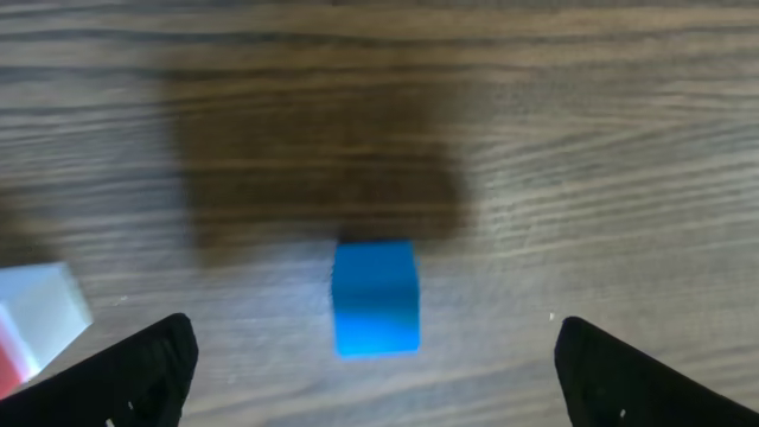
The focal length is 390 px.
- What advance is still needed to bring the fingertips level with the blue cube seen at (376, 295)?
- approx. 14 mm
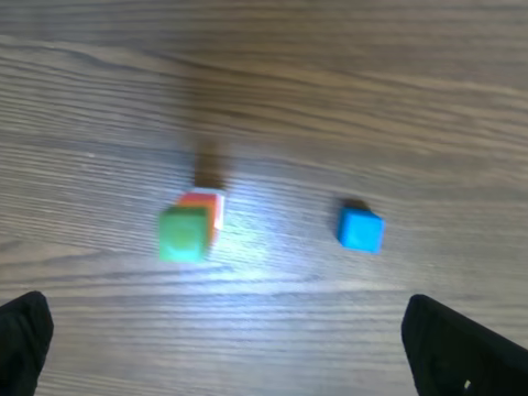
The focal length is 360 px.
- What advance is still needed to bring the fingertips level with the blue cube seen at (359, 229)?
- approx. 150 mm
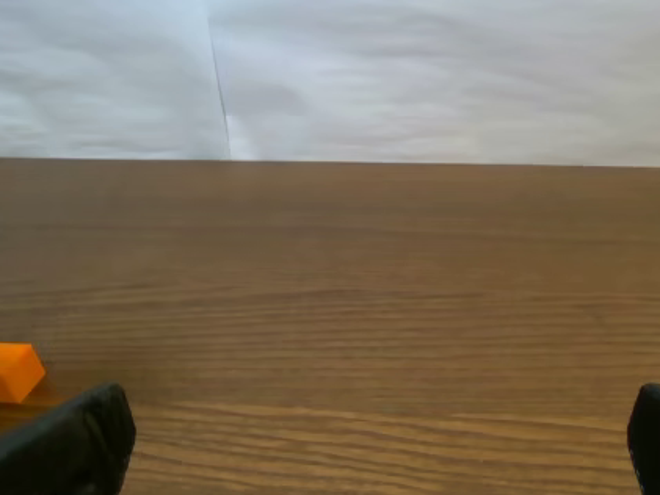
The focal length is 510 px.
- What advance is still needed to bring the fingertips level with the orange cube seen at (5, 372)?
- approx. 163 mm
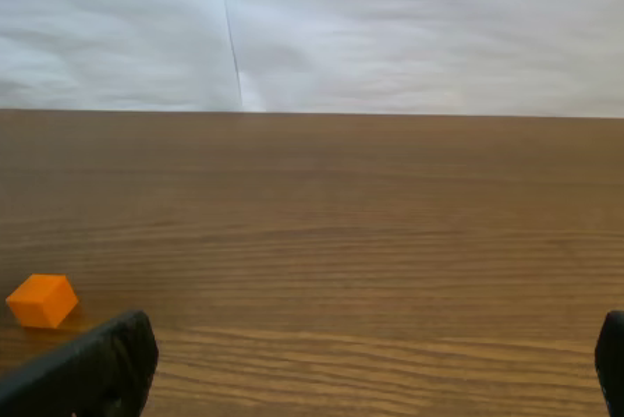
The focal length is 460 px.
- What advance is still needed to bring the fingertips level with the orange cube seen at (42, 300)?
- approx. 163 mm
